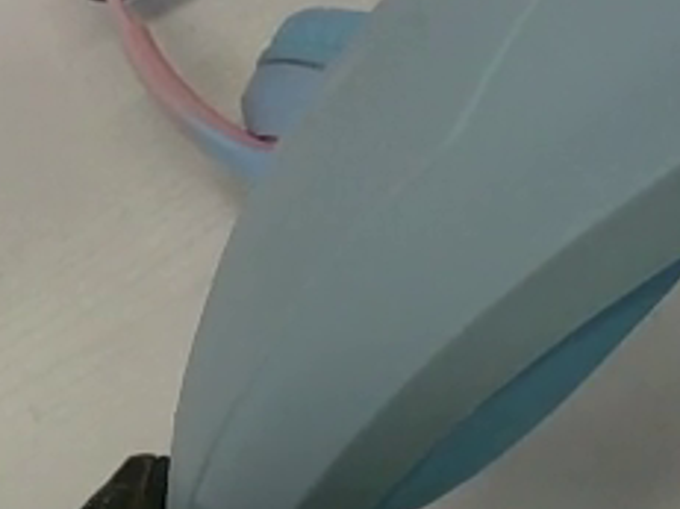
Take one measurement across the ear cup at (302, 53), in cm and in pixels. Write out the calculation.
Real size ≈ 3.7 cm
Edges: (251, 131), (330, 11)
Apparent size = √((330 - 251)² + (131 - 11)²) = 144 px
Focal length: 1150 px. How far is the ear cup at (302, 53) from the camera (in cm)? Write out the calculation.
Distance from the camera = focal length · real size / apparent size = 1150 · 3.7 / 144 = 29.5 cm
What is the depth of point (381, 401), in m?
0.086
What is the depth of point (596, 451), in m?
0.353
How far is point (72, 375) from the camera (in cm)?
35.5
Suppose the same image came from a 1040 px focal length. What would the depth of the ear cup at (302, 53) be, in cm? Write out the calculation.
Distance from the camera = focal length · real size / apparent size = 1040 · 3.7 / 144 = 26.7 cm
